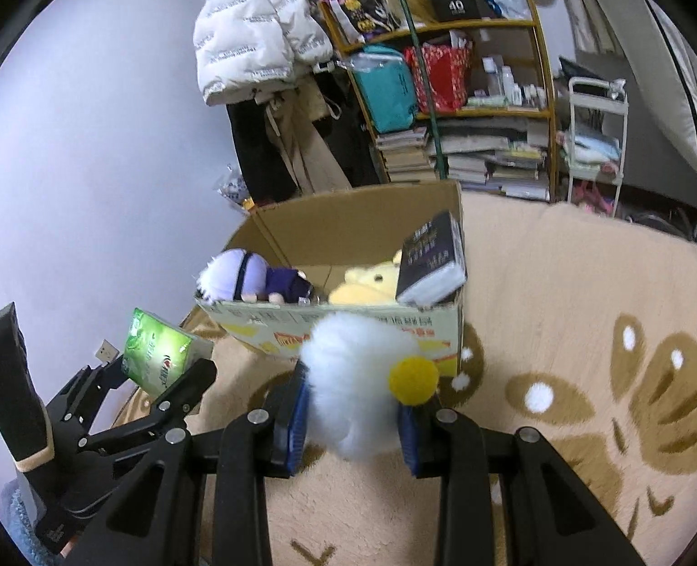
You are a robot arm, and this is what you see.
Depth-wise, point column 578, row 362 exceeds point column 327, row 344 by 4 inches.
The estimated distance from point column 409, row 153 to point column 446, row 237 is 37 inches.
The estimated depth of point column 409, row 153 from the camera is 38 inches.
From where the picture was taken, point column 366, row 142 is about 41 inches away.
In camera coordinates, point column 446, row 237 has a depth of 7 inches.
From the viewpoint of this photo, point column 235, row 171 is 42 inches away.
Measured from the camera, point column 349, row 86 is 38 inches away.
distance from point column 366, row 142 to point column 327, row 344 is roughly 44 inches
